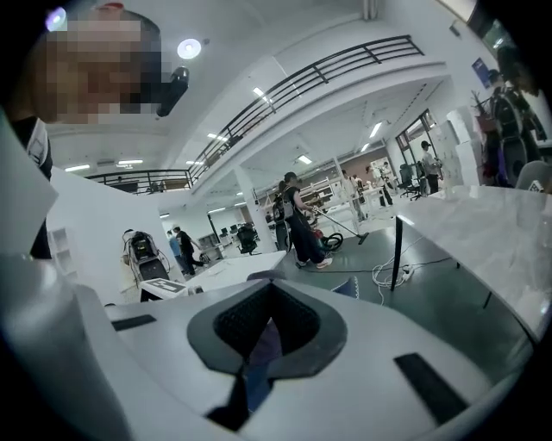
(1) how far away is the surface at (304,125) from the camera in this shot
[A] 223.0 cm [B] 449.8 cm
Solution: A
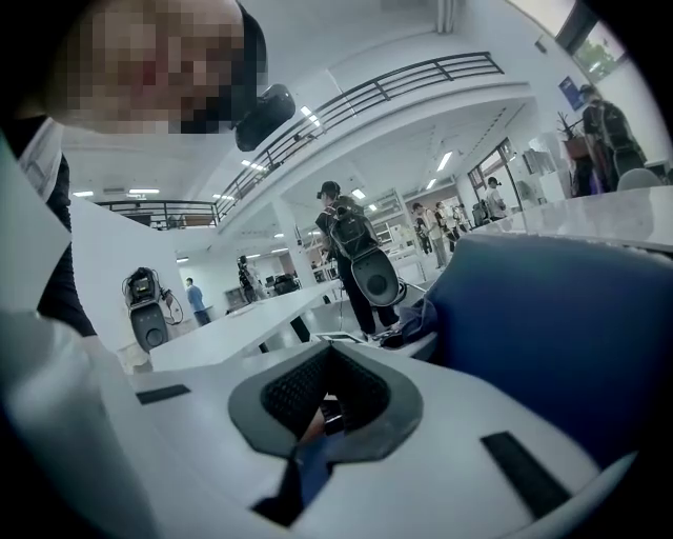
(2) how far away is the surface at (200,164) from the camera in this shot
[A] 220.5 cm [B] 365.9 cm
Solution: B
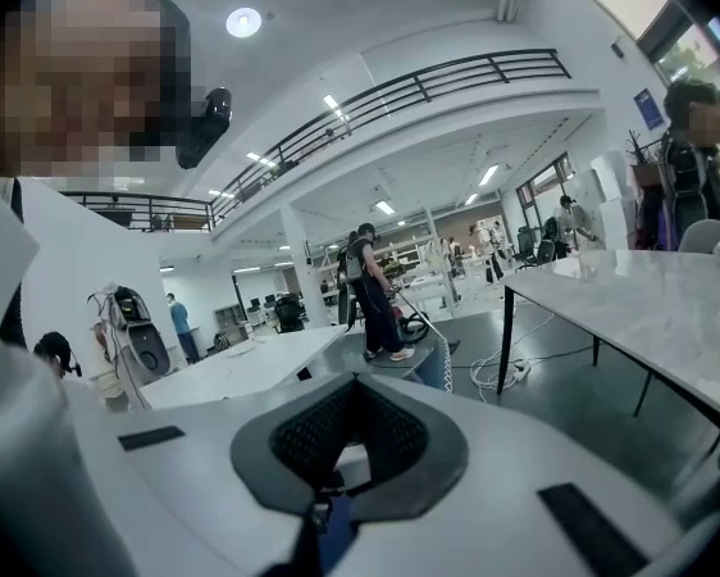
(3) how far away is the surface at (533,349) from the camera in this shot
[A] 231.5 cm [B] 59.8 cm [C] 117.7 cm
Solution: C
